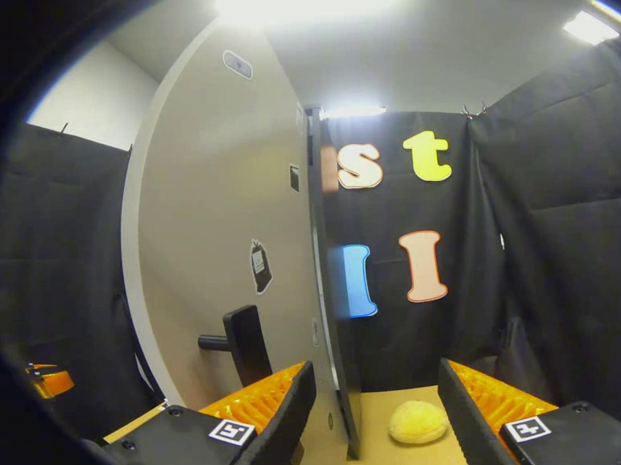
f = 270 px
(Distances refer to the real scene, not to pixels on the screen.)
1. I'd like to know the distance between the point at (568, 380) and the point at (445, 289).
The vector from the point at (568, 380) to the point at (445, 289) has a length of 634 mm.
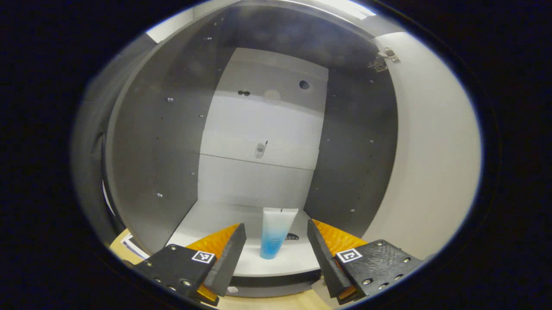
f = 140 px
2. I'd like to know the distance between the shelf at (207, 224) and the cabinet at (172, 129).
The vector from the shelf at (207, 224) to the cabinet at (172, 129) has a length of 238 mm.
